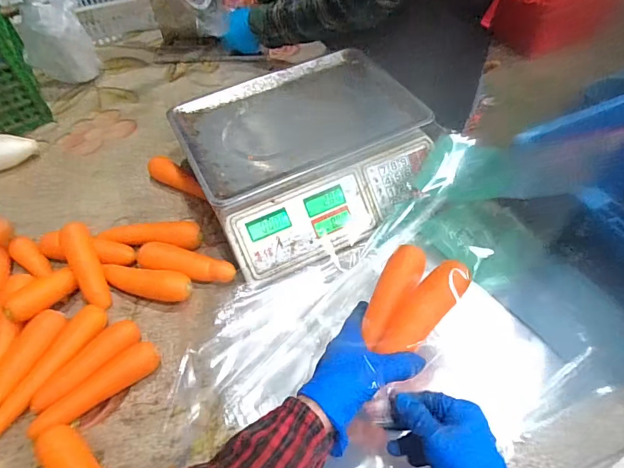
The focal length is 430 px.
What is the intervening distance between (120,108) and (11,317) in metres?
0.45

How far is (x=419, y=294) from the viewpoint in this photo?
41.6 centimetres

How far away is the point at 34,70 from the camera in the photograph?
0.85 metres

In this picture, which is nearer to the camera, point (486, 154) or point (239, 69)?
point (486, 154)

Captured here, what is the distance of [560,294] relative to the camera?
1.608ft

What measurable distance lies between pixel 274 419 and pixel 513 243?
0.38 m

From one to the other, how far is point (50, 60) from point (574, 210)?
0.90m

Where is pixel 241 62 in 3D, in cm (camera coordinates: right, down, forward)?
(-14.7, -35.7, 89.1)

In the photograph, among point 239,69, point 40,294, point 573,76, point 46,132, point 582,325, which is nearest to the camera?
point 582,325

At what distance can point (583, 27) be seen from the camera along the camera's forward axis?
169.4cm

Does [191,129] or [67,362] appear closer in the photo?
[67,362]

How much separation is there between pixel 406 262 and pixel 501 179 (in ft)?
0.63

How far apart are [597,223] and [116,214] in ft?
2.13

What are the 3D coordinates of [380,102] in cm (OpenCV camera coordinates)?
(9.9, -19.2, 62.3)

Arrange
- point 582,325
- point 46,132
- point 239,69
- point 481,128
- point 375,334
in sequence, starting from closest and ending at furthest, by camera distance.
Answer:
point 375,334
point 582,325
point 46,132
point 239,69
point 481,128

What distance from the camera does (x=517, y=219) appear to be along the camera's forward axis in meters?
0.54

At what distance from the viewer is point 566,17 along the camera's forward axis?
1.72 meters

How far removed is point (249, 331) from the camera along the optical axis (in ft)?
1.72

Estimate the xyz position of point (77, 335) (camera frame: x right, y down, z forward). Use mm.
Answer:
(-285, 123, 518)

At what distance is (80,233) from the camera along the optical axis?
565mm

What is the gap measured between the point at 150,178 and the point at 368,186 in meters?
0.35

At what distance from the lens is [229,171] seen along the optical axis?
0.56 metres

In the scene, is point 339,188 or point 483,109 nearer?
point 339,188
